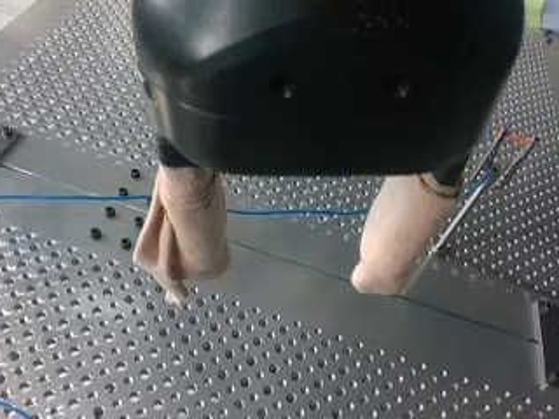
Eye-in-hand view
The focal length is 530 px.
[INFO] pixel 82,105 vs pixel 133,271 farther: pixel 82,105
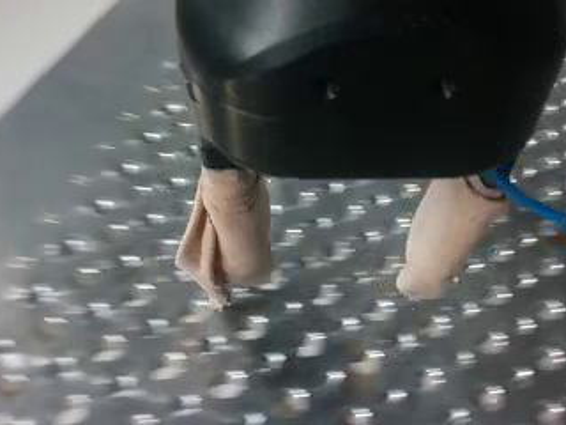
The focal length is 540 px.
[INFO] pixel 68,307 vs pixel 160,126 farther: pixel 160,126
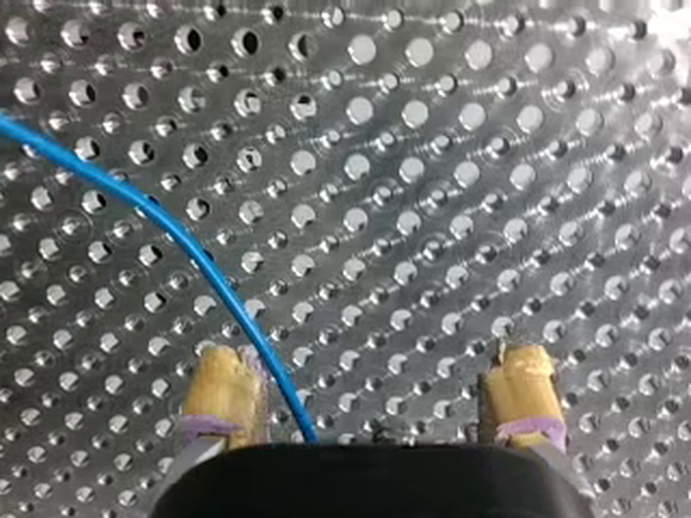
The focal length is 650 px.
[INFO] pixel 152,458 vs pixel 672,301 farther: pixel 152,458
